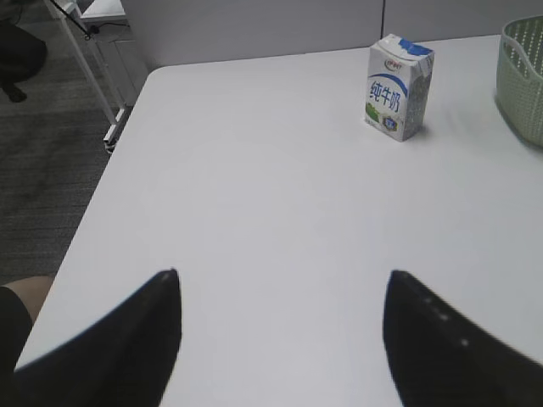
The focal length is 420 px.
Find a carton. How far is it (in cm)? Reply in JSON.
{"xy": [400, 67], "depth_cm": 42.7}
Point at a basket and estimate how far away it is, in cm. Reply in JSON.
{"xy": [519, 78], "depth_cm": 43.8}
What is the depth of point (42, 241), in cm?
131.6
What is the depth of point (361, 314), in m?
0.354
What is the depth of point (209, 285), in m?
0.391
